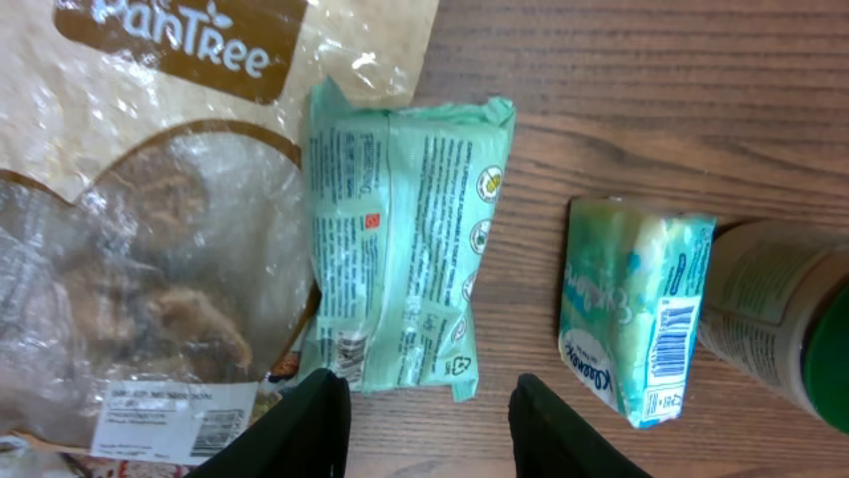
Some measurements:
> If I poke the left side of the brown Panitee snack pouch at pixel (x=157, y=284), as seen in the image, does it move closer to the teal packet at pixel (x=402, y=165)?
yes
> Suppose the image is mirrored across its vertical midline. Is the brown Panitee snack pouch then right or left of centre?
right
